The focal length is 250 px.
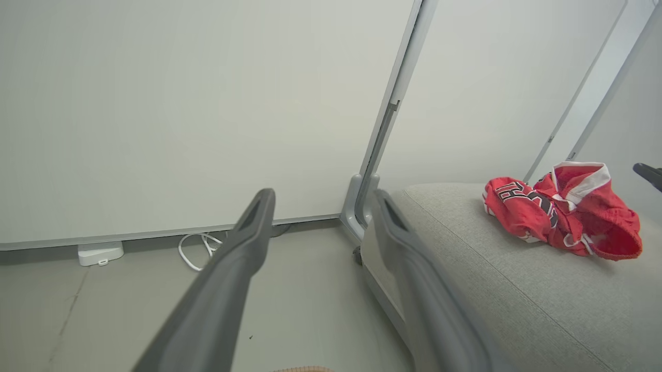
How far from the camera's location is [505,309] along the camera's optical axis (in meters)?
0.359

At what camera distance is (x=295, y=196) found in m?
0.781

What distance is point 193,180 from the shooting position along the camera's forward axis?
0.620m

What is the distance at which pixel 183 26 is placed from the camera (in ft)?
1.531

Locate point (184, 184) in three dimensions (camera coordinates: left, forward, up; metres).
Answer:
(0.360, 0.615, -0.016)

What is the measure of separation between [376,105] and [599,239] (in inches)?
22.37

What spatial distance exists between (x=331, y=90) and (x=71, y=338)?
76.8cm

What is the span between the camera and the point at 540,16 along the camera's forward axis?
822mm

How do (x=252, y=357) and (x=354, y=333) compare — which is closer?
(x=252, y=357)

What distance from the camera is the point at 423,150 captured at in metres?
0.935

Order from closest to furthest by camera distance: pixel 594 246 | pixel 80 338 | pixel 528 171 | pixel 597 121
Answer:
pixel 594 246, pixel 80 338, pixel 597 121, pixel 528 171

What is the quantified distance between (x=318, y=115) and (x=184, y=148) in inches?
13.33

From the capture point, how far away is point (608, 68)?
103.8cm

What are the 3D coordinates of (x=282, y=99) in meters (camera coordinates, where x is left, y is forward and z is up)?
(0.119, 0.618, 0.192)

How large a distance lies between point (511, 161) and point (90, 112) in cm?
156.2

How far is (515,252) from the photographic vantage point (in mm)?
413

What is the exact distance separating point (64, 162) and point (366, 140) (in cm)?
73.1

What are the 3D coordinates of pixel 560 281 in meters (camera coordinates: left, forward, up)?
(-0.342, 0.361, -0.155)

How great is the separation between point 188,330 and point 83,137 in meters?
0.635

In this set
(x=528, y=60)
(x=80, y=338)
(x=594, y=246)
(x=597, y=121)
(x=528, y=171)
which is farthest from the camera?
(x=528, y=171)

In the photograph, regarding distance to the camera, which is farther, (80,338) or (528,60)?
(528,60)

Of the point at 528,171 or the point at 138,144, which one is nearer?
the point at 138,144

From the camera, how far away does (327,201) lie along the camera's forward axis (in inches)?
33.58
